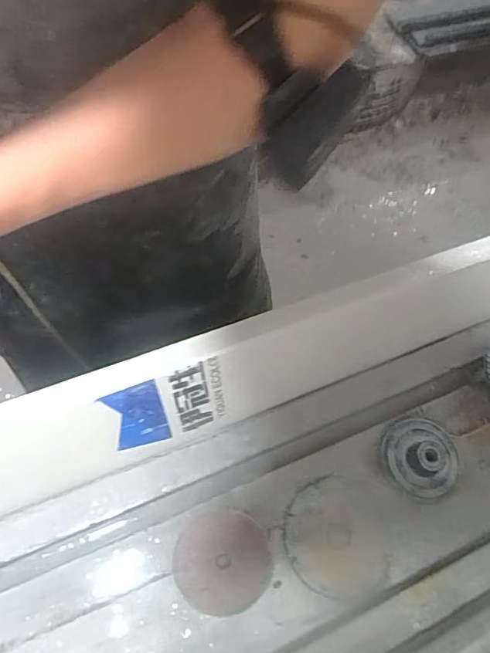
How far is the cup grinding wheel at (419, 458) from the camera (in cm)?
44.2
